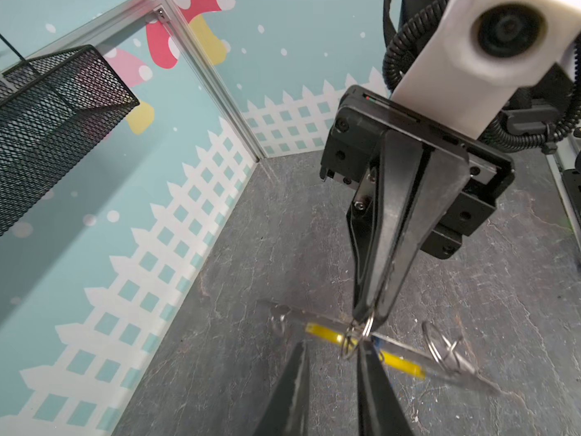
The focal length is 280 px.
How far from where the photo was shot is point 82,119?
18.16 inches

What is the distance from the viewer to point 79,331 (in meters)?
0.540

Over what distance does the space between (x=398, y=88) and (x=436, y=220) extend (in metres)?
0.068

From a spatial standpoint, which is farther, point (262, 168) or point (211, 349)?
point (262, 168)

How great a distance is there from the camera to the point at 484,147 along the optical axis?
133 millimetres

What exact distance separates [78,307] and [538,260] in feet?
2.415

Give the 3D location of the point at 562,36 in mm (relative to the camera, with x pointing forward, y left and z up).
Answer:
(74, -88, 55)

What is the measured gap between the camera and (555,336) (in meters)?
0.300

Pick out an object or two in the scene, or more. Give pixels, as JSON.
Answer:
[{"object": "silver key", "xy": [446, 354]}, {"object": "yellow segment", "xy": [401, 362]}]

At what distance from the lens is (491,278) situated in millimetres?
370

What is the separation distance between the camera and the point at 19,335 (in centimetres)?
48.3

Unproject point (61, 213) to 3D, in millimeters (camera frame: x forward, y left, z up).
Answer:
(520, 372, 10)

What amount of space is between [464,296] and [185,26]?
785 mm

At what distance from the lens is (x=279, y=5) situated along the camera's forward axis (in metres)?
0.568

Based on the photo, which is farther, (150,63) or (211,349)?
(150,63)

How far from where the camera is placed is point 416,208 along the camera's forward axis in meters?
0.116

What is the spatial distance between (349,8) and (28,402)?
0.816 metres

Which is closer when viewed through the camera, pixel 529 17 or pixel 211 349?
pixel 529 17
